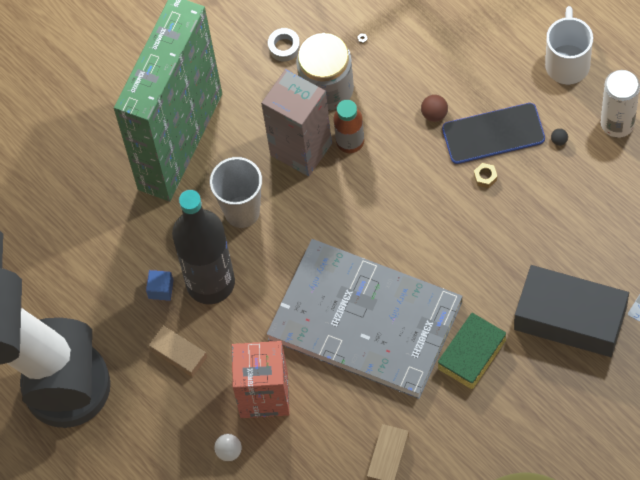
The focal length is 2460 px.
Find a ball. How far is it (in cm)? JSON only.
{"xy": [434, 108], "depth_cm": 381.8}
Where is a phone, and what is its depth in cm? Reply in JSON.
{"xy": [493, 133], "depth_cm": 383.0}
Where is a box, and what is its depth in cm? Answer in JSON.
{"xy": [297, 122], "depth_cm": 366.4}
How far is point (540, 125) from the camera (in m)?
3.831
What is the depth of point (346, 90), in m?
3.835
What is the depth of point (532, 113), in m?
3.841
